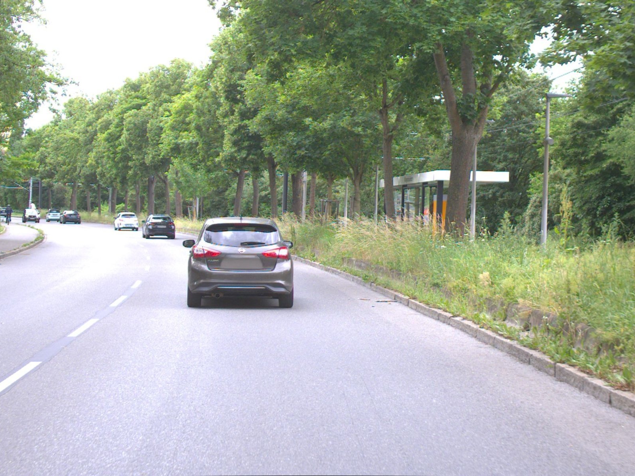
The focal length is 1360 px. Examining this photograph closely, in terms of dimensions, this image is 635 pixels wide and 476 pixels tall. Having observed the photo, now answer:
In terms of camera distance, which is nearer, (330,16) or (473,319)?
(473,319)

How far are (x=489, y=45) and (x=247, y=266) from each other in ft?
38.5

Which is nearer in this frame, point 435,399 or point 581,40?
point 435,399

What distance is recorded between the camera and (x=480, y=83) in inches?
1188

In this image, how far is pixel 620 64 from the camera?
12963 mm

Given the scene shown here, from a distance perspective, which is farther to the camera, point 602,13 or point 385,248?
point 385,248

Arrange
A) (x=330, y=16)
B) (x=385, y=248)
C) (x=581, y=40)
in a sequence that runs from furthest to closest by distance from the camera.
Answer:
(x=385, y=248) → (x=330, y=16) → (x=581, y=40)

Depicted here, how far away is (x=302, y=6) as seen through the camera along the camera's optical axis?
89.0 feet

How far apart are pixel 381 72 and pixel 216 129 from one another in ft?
147

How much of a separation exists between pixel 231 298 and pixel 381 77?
12.6 m

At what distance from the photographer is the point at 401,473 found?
322 inches

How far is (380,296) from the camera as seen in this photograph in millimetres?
26657

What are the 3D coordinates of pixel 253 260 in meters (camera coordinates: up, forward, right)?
(-0.35, 21.50, -1.02)

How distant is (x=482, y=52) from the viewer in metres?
30.0

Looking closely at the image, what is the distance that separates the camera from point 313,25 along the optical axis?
26875 millimetres

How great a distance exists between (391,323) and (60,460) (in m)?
11.4

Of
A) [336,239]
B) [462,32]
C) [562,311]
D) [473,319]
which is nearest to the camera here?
[562,311]

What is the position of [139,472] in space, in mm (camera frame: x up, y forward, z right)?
(-1384, 8080, -1061)

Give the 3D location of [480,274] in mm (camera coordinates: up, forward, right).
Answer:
(-556, 20980, 2507)

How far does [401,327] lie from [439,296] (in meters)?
3.50

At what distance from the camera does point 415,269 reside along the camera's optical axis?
28.4m

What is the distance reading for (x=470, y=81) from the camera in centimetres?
3294

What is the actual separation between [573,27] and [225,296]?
27.5 feet
